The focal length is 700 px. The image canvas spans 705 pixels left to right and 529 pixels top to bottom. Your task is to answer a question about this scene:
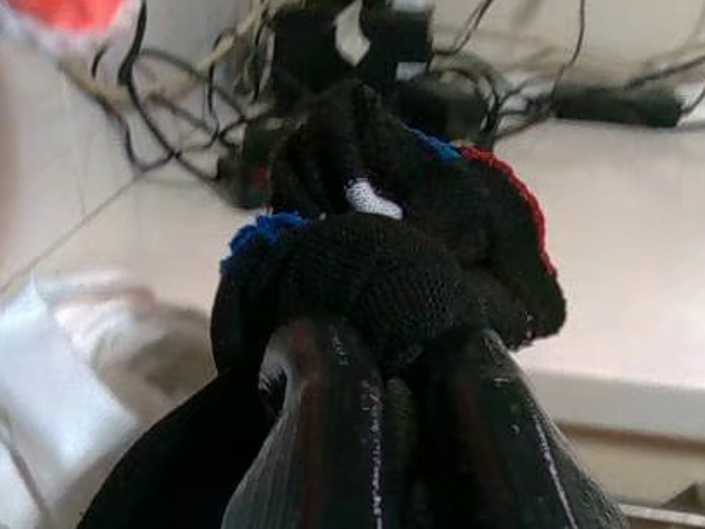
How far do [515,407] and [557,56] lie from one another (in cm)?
77.0

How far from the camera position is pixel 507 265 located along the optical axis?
0.465 feet

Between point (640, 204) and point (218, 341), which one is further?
point (640, 204)

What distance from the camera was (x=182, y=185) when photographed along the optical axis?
52.5 centimetres

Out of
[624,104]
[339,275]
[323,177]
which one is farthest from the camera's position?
[624,104]

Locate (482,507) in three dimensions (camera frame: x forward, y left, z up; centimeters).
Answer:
(6.0, -1.1, -2.1)

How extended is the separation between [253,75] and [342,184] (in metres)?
0.578

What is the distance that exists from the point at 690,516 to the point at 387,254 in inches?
16.10

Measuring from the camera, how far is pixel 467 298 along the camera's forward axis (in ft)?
0.332

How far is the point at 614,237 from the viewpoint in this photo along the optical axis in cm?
48.7

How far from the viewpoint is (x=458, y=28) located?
0.784 m

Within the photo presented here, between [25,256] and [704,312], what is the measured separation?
41.2 cm

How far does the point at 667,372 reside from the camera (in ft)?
1.174

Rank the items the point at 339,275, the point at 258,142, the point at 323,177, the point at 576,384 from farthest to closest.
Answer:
the point at 258,142
the point at 576,384
the point at 323,177
the point at 339,275

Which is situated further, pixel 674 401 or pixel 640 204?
pixel 640 204

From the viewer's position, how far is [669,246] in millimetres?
478

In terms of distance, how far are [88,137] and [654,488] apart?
0.429m

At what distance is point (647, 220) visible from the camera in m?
0.514

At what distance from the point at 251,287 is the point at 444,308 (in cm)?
3.5

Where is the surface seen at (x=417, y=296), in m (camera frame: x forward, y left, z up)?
(0.095, -0.009, -0.004)

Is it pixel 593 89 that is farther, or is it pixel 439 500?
pixel 593 89

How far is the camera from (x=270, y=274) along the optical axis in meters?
0.112

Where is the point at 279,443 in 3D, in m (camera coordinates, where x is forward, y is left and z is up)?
(0.068, 0.007, -0.018)
